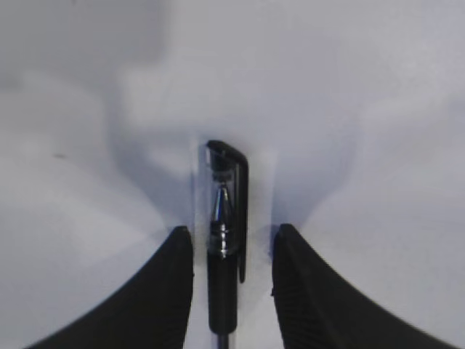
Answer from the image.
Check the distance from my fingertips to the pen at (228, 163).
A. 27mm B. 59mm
A

